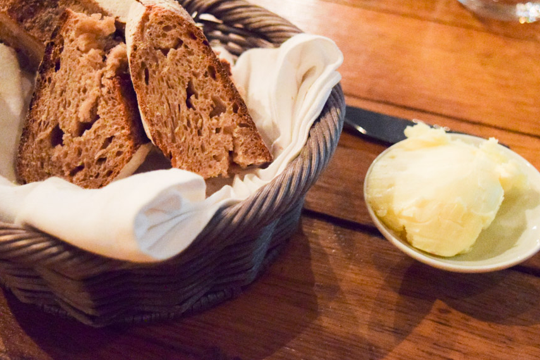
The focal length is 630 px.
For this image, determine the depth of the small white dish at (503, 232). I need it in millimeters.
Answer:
approximately 292 mm
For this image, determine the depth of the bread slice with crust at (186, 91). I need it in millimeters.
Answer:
approximately 299 mm
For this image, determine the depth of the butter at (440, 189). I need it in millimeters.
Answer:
approximately 281 mm
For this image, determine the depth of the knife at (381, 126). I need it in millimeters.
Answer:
approximately 360 mm
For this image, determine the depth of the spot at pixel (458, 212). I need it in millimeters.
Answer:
approximately 275 mm
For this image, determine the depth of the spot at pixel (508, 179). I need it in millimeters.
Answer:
approximately 299 mm
